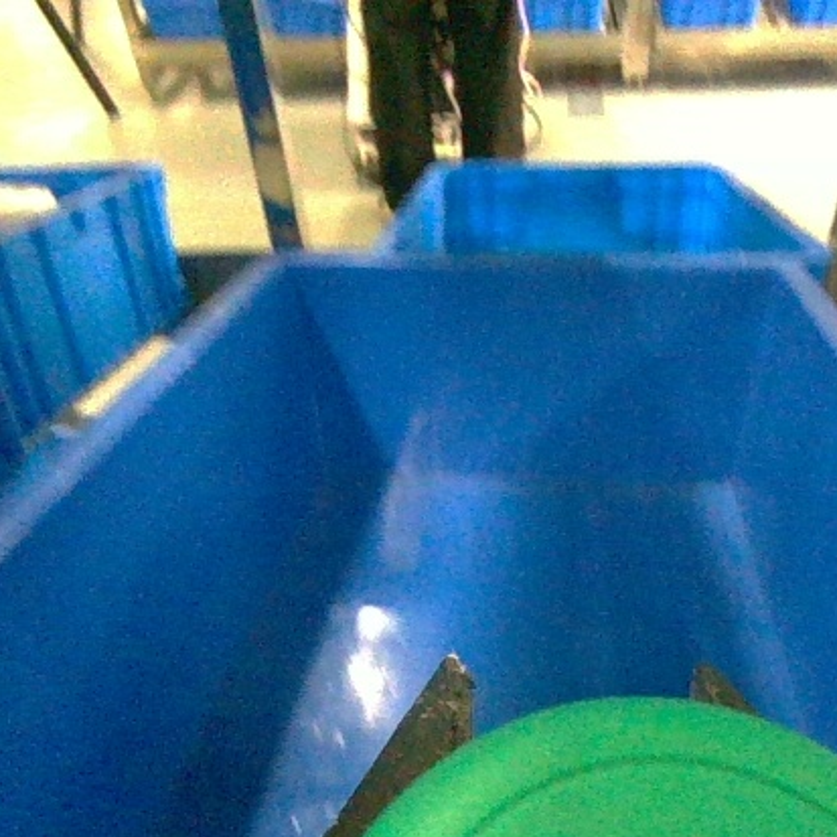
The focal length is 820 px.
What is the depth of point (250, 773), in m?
0.414
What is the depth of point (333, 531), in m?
0.580
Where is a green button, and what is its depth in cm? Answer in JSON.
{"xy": [613, 831], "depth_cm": 6.8}
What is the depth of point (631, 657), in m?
0.478
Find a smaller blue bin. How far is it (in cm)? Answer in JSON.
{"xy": [477, 207], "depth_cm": 94.7}
